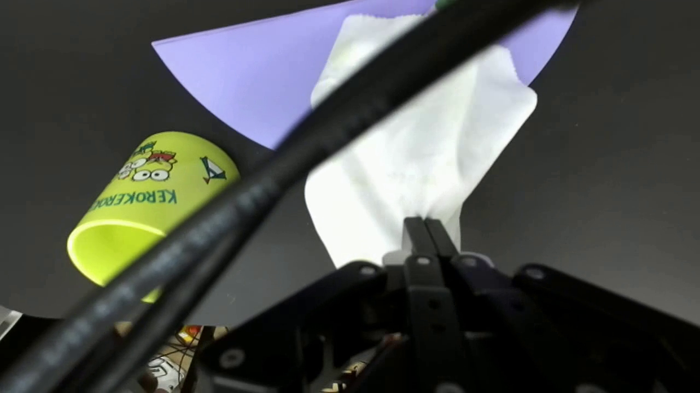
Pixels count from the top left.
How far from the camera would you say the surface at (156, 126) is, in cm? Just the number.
29.7
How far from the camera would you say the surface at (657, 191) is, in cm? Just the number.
31.7
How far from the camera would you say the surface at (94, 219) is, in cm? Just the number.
23.3
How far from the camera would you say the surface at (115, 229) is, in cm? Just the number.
27.9
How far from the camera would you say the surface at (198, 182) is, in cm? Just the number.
27.4
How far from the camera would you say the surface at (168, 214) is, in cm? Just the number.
24.4
